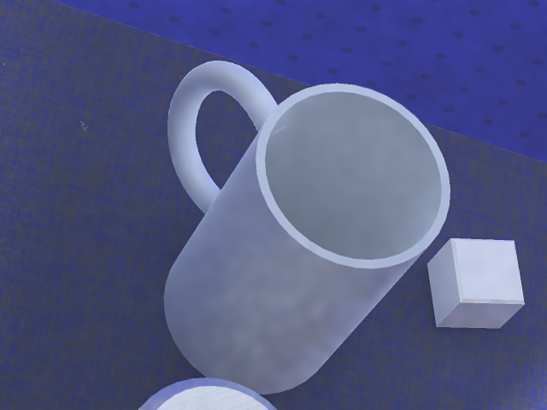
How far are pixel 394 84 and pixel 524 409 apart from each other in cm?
66.2

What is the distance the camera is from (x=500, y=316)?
76.8cm

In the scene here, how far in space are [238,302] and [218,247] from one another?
0.78 inches

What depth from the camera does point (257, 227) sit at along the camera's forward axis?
653mm

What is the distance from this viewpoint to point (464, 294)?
75.2 centimetres

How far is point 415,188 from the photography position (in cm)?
68.4

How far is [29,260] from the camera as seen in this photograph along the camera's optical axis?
73.3 cm

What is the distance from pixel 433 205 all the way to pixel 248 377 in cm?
10.2

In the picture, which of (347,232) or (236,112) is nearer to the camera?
(347,232)

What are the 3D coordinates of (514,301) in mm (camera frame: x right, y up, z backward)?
(88, -35, -757)

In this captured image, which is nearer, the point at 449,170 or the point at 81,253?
the point at 81,253

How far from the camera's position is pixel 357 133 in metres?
0.691

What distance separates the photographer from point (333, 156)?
707mm

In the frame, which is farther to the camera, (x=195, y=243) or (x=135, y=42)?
(x=135, y=42)

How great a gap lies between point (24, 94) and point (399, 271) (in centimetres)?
17.9

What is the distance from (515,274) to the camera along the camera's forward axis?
2.500 feet

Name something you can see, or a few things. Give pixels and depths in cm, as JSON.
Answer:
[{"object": "block", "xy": [475, 284], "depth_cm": 75.5}]

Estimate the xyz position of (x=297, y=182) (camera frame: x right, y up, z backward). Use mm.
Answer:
(8, 8, -726)
